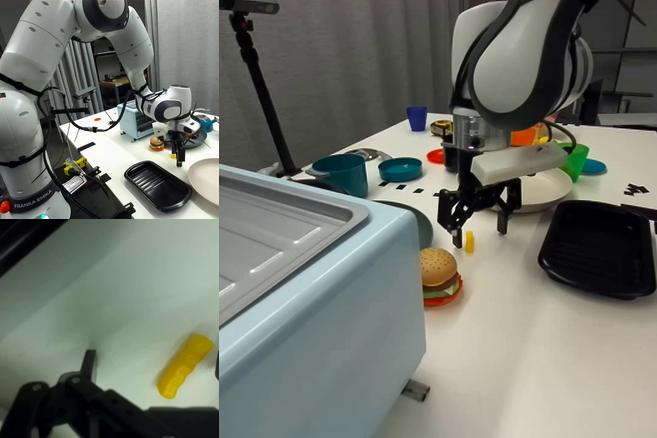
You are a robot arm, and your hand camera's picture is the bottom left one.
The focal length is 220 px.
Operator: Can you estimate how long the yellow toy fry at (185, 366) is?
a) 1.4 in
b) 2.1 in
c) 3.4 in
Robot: b
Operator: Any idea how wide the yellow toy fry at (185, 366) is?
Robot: 0.7 in
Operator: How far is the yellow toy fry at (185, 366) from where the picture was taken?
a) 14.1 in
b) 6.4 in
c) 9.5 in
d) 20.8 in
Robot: b
